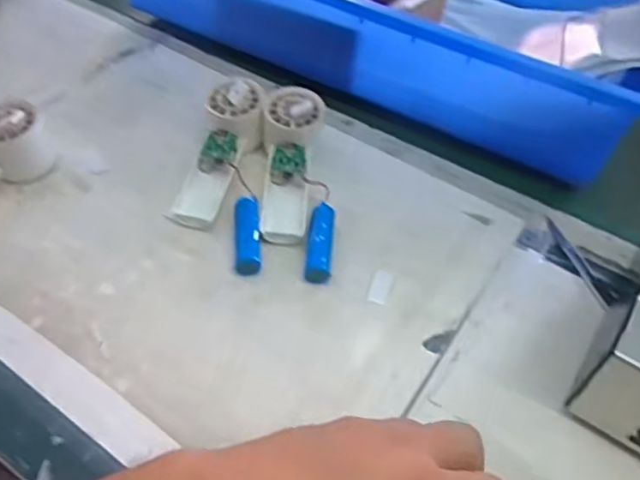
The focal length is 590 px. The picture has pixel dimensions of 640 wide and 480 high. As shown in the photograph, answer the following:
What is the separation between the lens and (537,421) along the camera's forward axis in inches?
16.05

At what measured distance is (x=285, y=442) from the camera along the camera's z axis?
0.267m

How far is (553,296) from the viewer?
0.483 m

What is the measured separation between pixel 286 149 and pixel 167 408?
24.7 centimetres

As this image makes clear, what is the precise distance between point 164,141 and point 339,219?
0.200m

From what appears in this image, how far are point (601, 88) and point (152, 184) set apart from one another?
406 millimetres

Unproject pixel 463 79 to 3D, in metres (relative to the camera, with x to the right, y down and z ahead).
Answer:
(0.137, -0.154, 0.565)

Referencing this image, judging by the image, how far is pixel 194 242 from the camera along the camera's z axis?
0.490 meters

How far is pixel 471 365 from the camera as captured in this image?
43.6 centimetres

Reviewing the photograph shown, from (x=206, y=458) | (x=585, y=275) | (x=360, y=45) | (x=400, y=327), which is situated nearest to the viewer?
(x=206, y=458)

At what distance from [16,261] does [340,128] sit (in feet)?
1.089

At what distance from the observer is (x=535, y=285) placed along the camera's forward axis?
48.9 centimetres

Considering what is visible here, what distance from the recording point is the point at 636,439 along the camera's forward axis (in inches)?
15.20

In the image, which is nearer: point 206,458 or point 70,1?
point 206,458

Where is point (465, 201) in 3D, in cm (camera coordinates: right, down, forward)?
(13.6, -3.7, 55.4)

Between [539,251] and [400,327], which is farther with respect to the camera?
[539,251]

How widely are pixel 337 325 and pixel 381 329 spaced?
0.110ft

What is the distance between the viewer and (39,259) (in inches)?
18.44

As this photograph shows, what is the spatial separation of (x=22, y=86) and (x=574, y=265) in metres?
0.551

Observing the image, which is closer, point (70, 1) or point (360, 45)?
point (360, 45)

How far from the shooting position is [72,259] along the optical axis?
1.549 ft

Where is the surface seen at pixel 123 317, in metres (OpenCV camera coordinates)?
(-0.148, 0.059, 0.441)

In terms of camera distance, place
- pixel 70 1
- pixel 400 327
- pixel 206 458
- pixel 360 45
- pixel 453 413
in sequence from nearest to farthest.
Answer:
pixel 206 458
pixel 453 413
pixel 400 327
pixel 360 45
pixel 70 1
